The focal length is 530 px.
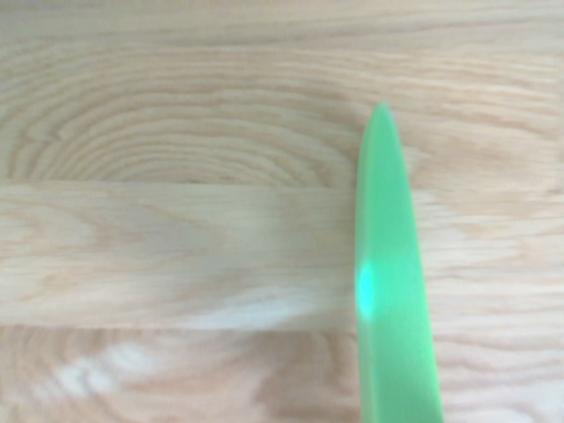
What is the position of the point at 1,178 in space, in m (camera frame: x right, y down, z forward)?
(-0.105, -0.010, 0.201)

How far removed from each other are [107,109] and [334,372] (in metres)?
0.13

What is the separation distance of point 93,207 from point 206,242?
0.144 feet

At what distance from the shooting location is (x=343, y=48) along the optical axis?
208 millimetres

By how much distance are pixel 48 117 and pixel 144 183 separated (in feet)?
0.14

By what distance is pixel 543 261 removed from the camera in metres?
0.20

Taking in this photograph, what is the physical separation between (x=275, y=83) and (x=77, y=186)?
3.32 inches

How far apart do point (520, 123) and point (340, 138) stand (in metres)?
0.07

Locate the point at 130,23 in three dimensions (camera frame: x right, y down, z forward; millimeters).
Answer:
(-59, -71, 208)

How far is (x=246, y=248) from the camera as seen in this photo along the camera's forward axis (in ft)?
0.66

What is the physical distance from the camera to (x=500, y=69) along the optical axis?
209 mm

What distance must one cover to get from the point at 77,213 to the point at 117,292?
33 mm

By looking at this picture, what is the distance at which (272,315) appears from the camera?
0.20m

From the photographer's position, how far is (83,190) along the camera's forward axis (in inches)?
7.90

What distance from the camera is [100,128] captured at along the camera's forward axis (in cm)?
20.3

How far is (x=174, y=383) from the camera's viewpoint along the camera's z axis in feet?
0.64

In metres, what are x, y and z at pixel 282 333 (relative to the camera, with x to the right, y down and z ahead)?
(0.000, 0.047, 0.196)

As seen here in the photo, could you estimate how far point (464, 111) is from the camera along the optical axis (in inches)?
8.13
